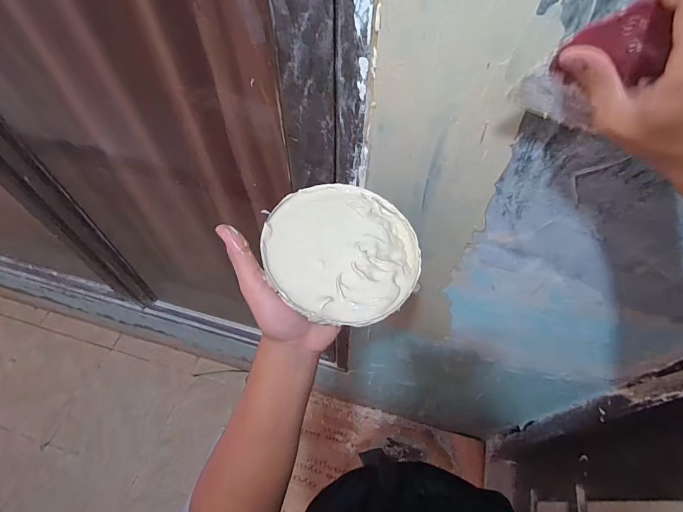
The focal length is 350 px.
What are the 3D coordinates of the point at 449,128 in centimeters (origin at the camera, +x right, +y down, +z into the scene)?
(12.0, -14.1, 39.3)

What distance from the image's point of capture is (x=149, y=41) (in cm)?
62.6

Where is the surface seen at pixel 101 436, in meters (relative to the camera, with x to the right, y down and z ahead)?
(-0.890, 0.670, 1.314)

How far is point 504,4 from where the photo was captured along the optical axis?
29.1 centimetres

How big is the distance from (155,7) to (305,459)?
54.79 inches

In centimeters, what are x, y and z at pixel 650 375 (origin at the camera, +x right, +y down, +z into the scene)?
(57.8, 22.4, 66.4)

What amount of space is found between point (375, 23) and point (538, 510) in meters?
1.365

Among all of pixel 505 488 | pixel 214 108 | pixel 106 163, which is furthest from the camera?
pixel 505 488

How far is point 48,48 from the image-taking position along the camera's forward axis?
73.5 cm

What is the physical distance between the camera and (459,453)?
52.63 inches

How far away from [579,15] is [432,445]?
4.628 ft

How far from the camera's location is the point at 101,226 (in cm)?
104.8

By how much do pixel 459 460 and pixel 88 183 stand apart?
5.013ft

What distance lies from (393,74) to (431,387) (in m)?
0.921

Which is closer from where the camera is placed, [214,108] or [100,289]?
[214,108]

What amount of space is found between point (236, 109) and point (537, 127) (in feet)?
2.171

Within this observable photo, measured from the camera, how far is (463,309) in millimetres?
673

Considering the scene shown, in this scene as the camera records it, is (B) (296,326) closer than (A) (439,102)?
Yes

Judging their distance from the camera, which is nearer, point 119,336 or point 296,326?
point 296,326

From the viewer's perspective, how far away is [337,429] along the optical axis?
137.5cm

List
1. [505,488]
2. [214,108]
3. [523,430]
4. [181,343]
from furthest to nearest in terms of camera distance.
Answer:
[181,343] → [505,488] → [523,430] → [214,108]

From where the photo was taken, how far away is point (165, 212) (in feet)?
3.718

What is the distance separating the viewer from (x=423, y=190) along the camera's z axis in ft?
1.549
